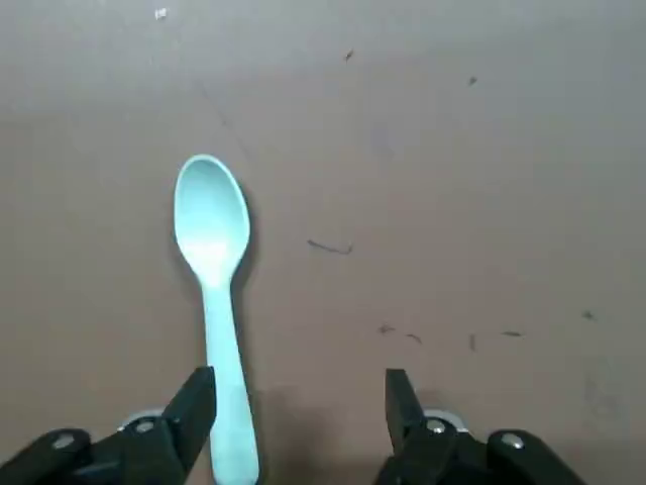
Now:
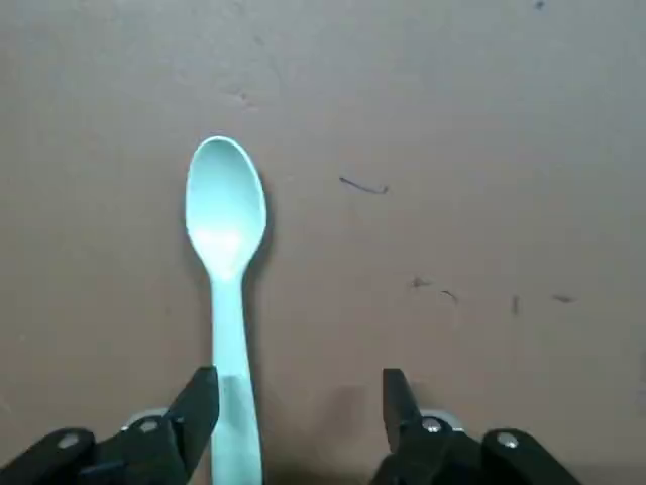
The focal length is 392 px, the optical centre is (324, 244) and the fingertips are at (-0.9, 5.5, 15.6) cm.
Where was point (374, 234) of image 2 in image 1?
[343, 288]
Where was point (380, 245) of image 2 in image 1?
[348, 297]
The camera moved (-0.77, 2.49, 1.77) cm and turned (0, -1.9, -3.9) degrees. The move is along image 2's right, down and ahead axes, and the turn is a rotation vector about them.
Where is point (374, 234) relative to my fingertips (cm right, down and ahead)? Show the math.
Match in image 1: (343, 288)
Lens distortion: small
Without the rotation = (343, 288) rotated by (0, 1.9, 3.9) degrees = (353, 290)
Parallax in y = 290 - 234 = 56 px
Pixels from centre = 290 - 244 = 46 px
Depth = (focal length * move down - pixels from centre * move ahead) / parallax = (392 * 2.49 - 46 * 1.77) / 56 = (976.08 - 81.42) / 56 = 894.66 / 56 = 16.0 cm
Right of the camera = (x - centre x) * depth / focal length = (374 - 324) * 16.0 / 392 = 2.0 cm
Down from the camera = (y - centre y) * depth / focal length = (234 - 244) * 16.0 / 392 = -0.4 cm
From the fingertips = (right, down, depth) - fingertips = (2.0, -0.4, 16.0) - (-0.9, 5.5, 15.6) = (2.9, -5.9, 0.4) cm
Would closing now pinch that exact spot? no
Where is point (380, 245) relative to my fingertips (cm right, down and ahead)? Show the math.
Match in image 1: (348, 297)
Lens distortion: small
Without the rotation = (348, 297) rotated by (0, 1.9, 3.9) degrees = (357, 299)
Parallax in y = 299 - 245 = 54 px
Pixels from centre = 299 - 244 = 55 px
Depth = (focal length * move down - pixels from centre * move ahead) / parallax = (392 * 2.49 - 55 * 1.77) / 54 = (976.08 - 97.35) / 54 = 878.73 / 54 = 16.3 cm
Right of the camera = (x - centre x) * depth / focal length = (380 - 324) * 16.3 / 392 = 2.3 cm
Down from the camera = (y - centre y) * depth / focal length = (245 - 244) * 16.3 / 392 = 0.0 cm
From the fingertips = (right, down, depth) - fingertips = (2.3, 0.0, 16.3) - (-0.9, 5.5, 15.6) = (3.2, -5.5, 0.7) cm
Would closing now pinch that exact spot? no
